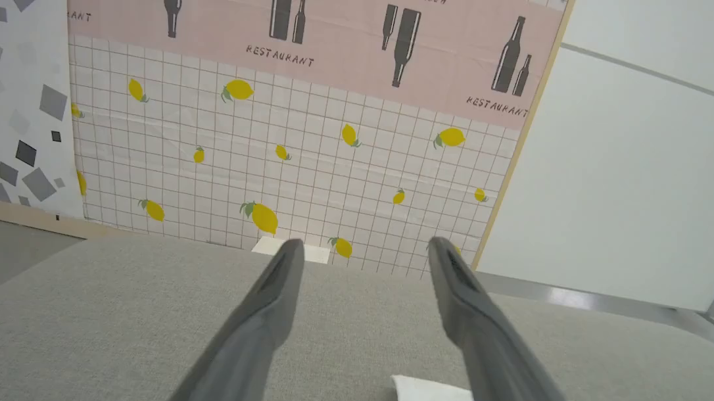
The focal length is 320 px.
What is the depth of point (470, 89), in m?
0.87
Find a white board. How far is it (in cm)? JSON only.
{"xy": [640, 196], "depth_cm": 113.7}
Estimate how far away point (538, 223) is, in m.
1.19
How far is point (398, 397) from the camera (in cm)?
27.2
